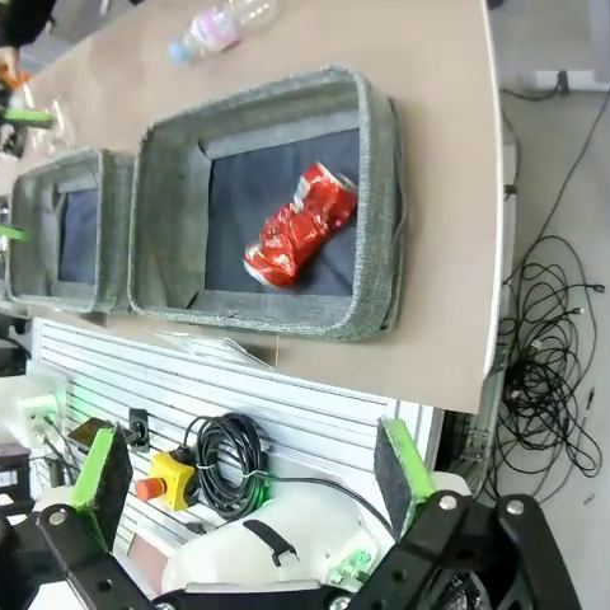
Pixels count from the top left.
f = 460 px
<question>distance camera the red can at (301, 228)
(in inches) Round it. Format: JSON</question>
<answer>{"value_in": 16}</answer>
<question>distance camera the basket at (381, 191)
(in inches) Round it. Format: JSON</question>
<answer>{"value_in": 14}</answer>
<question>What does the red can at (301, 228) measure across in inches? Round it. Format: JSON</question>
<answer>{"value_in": 2}</answer>
